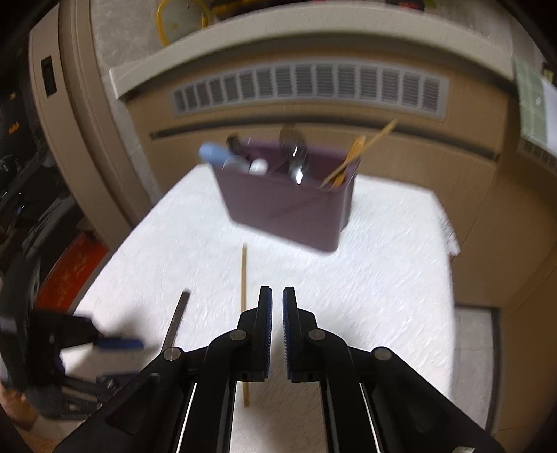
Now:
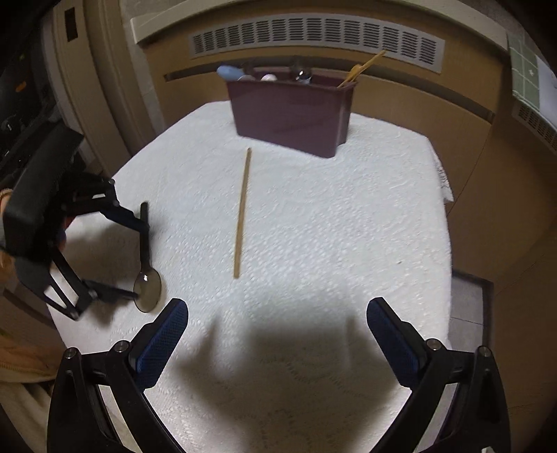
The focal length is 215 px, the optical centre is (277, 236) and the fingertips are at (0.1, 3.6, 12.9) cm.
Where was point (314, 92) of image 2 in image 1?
[310, 191]
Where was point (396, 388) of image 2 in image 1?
out of view
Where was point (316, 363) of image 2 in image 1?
out of view
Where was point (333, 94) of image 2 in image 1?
[332, 193]
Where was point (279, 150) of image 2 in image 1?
[276, 245]
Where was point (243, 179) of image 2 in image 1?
[242, 292]
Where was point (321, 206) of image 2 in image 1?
[325, 325]
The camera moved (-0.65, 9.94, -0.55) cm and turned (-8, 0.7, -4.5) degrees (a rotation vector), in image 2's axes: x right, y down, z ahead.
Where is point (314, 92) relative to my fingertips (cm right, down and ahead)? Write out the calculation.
In image 1: (310, 191)
Lens distortion: too large to triangulate
Depth ≈ 20.6 cm
Right of the camera ≈ 4.3 cm
Down from the camera ≈ -16.8 cm
Offset = (right, down, depth) - fingertips = (4.3, -16.8, 20.6) - (0.1, 3.6, 12.9) = (4.2, -20.4, 7.7) cm
Between the fingers? no
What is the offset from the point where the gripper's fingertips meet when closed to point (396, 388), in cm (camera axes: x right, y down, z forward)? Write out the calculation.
In image 1: out of view, so can't triangulate
Depth ≈ 11.4 cm
Right of the camera ≈ 9.1 cm
Down from the camera ≈ 11.5 cm
Offset = (right, down, depth) - fingertips = (9.1, 11.5, 11.4) - (0.1, 3.6, 12.9) = (9.0, 7.9, -1.5) cm
Between the fingers? no
